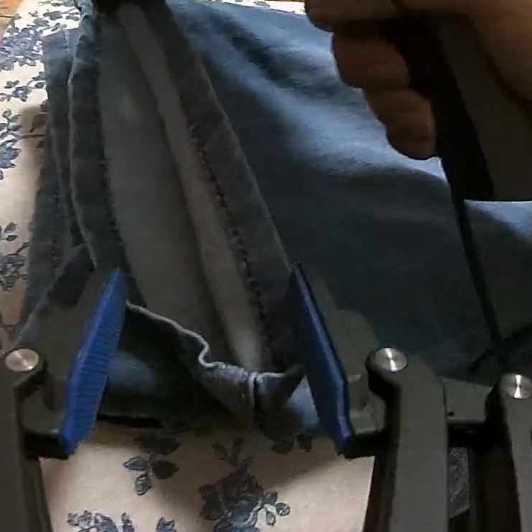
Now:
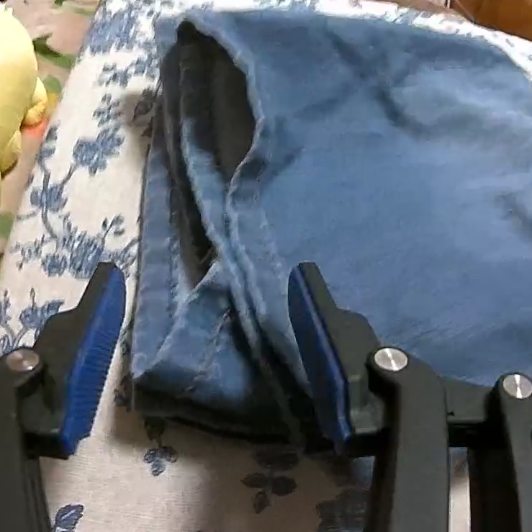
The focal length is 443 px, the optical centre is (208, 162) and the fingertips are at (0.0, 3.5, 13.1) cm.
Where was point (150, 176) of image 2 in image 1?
[39, 184]
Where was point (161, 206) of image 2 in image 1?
[47, 212]
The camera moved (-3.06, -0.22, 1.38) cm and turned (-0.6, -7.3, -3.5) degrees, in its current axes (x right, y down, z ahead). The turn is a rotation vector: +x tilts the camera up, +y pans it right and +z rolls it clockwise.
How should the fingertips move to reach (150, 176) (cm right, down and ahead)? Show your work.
Match in image 1: (39, 184)
Lens distortion: too large to triangulate
Estimated depth ≈ 21.0 cm
Right of the camera = (x - centre x) · depth / focal length = (150 - 208) · 21.0 / 443 = -2.7 cm
Down from the camera = (y - centre y) · depth / focal length = (176 - 162) · 21.0 / 443 = 0.7 cm
From the fingertips = (right, down, depth) - fingertips = (-2.7, 0.7, 21.0) - (0.0, 3.5, 13.1) = (-2.7, -2.8, 7.9) cm
Between the fingers? no
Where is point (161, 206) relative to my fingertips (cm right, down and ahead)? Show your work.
Match in image 1: (47, 212)
Lens distortion: too large to triangulate
Estimated depth ≈ 19.5 cm
Right of the camera = (x - centre x) · depth / focal length = (161 - 208) · 19.5 / 443 = -2.1 cm
Down from the camera = (y - centre y) · depth / focal length = (206 - 162) · 19.5 / 443 = 1.9 cm
From the fingertips = (right, down, depth) - fingertips = (-2.1, 1.9, 19.5) - (0.0, 3.5, 13.1) = (-2.1, -1.6, 6.4) cm
Between the fingers? no
